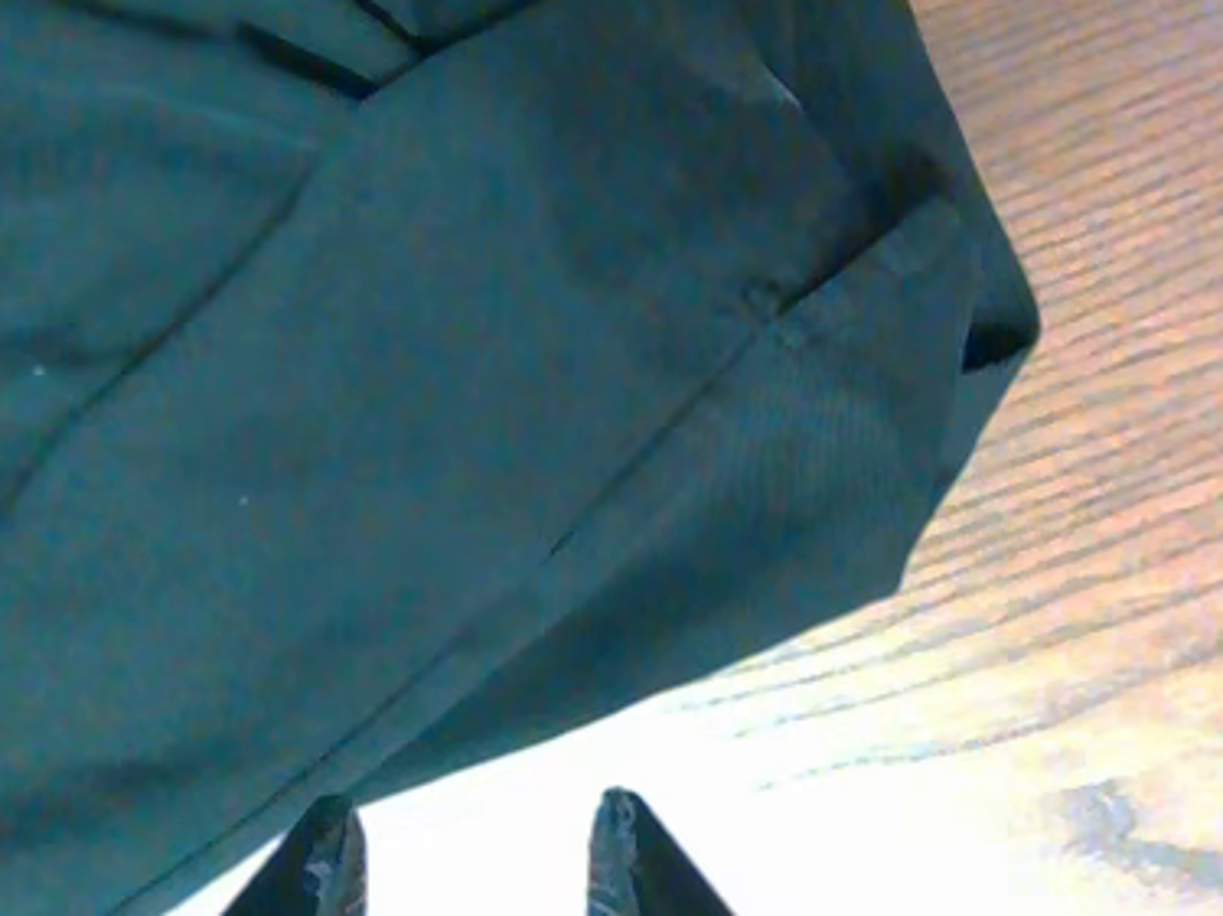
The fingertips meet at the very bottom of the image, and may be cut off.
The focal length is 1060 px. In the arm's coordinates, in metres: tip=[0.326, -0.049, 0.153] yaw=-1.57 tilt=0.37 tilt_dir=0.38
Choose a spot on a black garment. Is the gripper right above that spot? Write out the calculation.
Black garment: pixel (220, 343)
Going straight down, the gripper lands at: (575, 578)
Offset right in the picture ≈ -0.086 m
Offset up in the picture ≈ 0.056 m
Picture right, in the arm's axes = (cos(yaw), sin(yaw)) = (cos(-1.57), sin(-1.57)) = (0.001, -1.000)
Picture up, in the arm's axes = (-sin(yaw), cos(yaw)) = (1.000, 0.001)
Move = offset right × picture right + offset up × picture up = -0.086 × (0.001, -1.000) + 0.056 × (1.000, 0.001) = (0.056, 0.086) m
New position = tip + move = (0.326, -0.049) + (0.056, 0.086) = (0.382, 0.037) m
Distance to move = √(0.056² + 0.086²) = 0.103 m
Lined up (within 0.02 m)? 0.103 ≥ 0.02, so no
